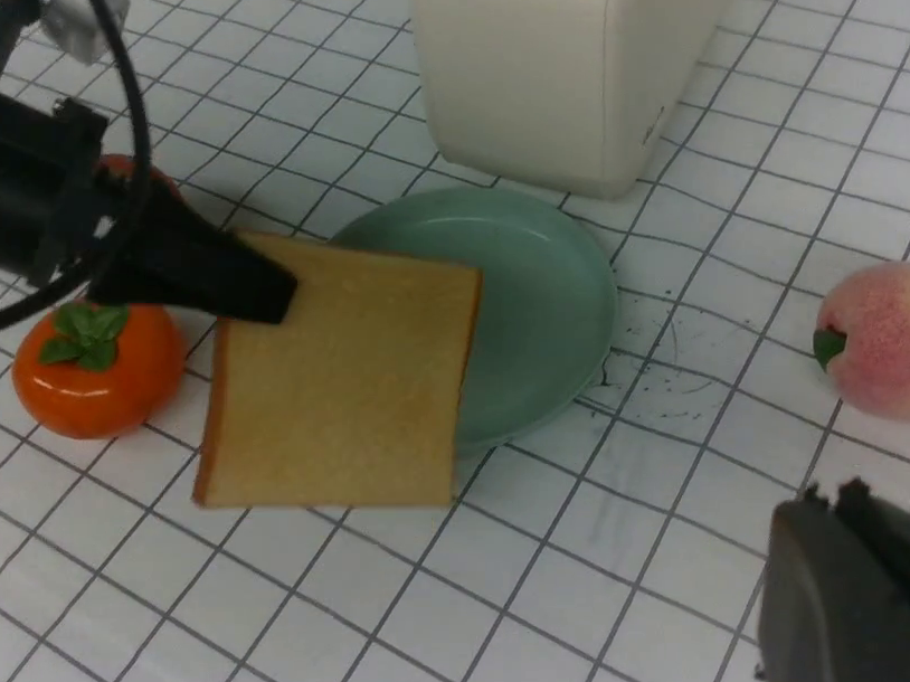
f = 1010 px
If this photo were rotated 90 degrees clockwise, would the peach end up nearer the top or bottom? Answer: Bottom
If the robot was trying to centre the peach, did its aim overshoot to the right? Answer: No
